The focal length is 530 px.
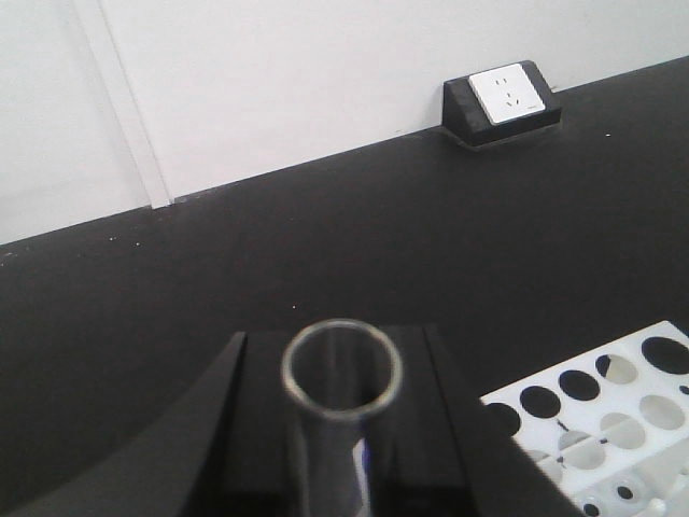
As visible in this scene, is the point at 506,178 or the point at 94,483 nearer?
the point at 94,483

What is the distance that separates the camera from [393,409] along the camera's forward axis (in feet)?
0.283

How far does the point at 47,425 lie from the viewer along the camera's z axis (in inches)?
17.93

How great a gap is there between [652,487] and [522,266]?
0.274 m

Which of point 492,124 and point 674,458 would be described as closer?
point 674,458

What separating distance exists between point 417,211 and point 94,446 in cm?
41.7

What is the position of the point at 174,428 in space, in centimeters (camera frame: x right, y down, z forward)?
(-2.6, 3.2, 8.9)

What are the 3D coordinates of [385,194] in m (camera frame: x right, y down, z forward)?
(0.068, -0.053, 0.687)

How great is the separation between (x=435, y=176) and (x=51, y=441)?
0.519m

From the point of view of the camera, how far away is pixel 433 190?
0.683 meters

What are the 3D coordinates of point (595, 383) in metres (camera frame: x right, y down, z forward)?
(0.160, 0.091, 0.326)

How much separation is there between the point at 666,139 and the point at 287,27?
52.3 centimetres

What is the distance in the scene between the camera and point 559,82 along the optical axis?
0.859m

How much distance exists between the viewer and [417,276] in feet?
1.829

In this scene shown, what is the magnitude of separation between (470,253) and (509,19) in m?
0.394

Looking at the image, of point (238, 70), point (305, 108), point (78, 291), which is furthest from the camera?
point (305, 108)

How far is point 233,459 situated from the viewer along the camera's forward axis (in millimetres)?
91

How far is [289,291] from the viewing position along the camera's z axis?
1.835ft

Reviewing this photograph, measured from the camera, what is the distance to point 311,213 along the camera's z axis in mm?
670

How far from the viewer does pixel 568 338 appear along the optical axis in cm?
47.3

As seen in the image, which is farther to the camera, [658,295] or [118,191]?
[118,191]

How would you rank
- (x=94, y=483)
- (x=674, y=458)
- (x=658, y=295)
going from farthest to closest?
1. (x=658, y=295)
2. (x=674, y=458)
3. (x=94, y=483)

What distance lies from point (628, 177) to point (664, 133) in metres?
0.134
